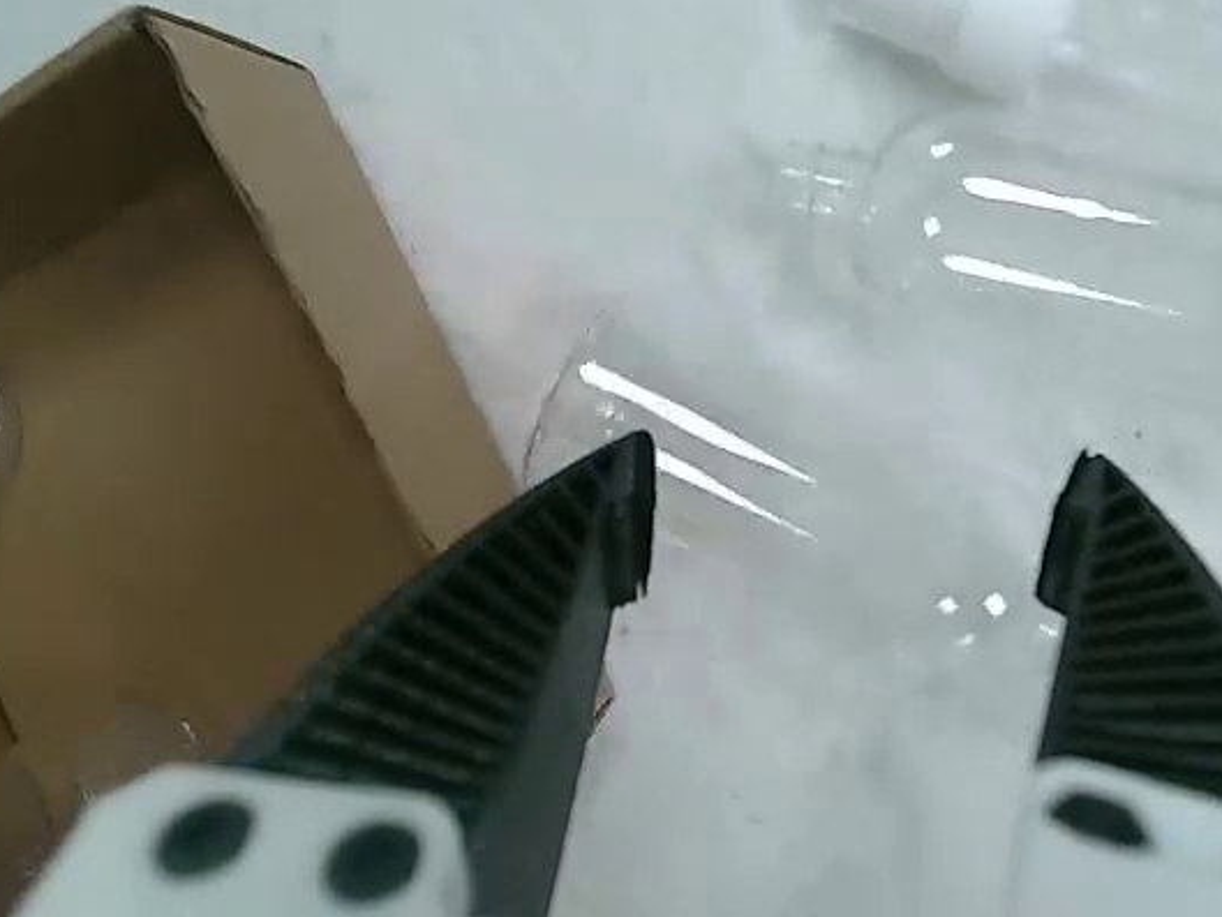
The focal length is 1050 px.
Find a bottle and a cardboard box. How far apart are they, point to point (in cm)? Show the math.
Bottle: at (1126, 262), depth ≈ 21.7 cm
Cardboard box: at (257, 440), depth ≈ 26.0 cm
Offset across the image ≈ 20.1 cm
Depth offset = 26.0 − 21.7 = 4.3 cm
Total distance = √(offset across the image² + depth offset²) = √(20.1² + 4.3²) = 20.6 cm
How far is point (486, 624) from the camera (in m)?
0.101
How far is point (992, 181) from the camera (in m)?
0.225
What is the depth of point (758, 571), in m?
0.238
